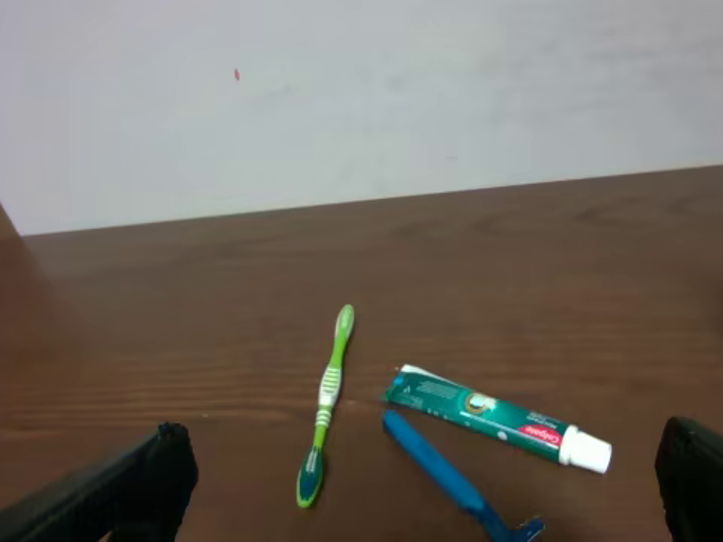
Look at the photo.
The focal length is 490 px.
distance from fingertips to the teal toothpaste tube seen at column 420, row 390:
0.225 m
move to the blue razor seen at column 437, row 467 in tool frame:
right: 0.014 m, down: 0.137 m, forward: 0.118 m
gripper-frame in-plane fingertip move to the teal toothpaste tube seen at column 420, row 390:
right: 0.005 m, down: 0.136 m
